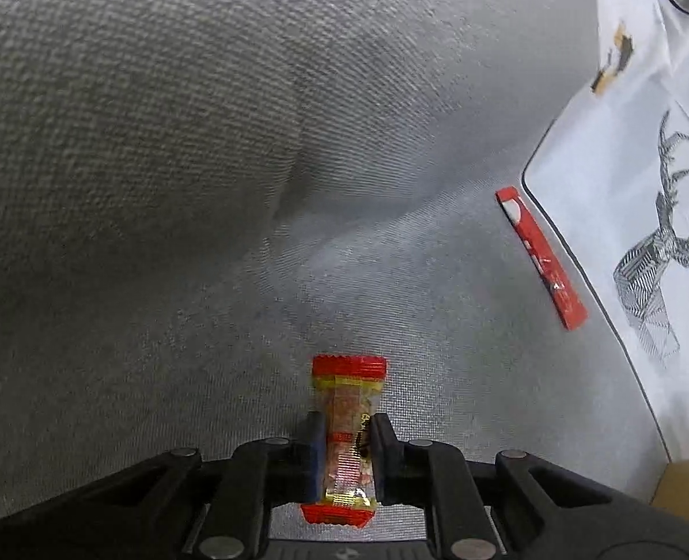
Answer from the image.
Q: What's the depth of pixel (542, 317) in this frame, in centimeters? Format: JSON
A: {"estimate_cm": 25.7}
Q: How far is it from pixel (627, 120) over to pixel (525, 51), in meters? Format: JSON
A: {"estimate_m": 0.292}
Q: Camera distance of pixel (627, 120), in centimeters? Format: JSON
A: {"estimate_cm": 32.4}
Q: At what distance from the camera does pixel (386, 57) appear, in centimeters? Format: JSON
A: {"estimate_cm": 8.4}
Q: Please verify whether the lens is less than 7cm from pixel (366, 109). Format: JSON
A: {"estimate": false}
